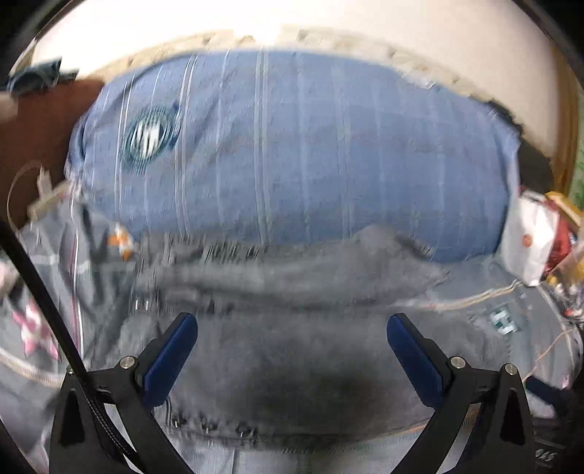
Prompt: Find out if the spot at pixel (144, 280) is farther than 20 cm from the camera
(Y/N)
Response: Y

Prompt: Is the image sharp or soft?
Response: Somewhat soft and grainy

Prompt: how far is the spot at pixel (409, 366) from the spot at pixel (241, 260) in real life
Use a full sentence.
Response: Going straight from the spot at pixel (241, 260) to the spot at pixel (409, 366) covers 35.9 cm.

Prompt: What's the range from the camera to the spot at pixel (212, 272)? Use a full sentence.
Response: The estimated depth of the spot at pixel (212, 272) from the camera is 34.2 cm.

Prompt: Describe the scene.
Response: A dark grey piece of cloth is spread on a grey-blue patterned sheet, with a large blue striped fabric-covered object behind it. Gripper fingers with blue pads reach in from the bottom, and a black cable runs along the left. Some red and white items sit at the right edge.

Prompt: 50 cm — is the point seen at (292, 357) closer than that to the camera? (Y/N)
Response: Y

